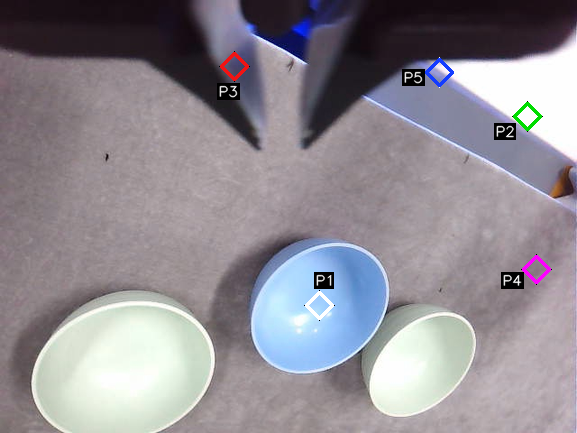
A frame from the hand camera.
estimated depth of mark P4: 21 inches
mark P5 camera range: 16 inches
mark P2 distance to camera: 18 inches
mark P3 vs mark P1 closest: mark P3
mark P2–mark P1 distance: 12 inches
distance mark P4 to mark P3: 23 inches
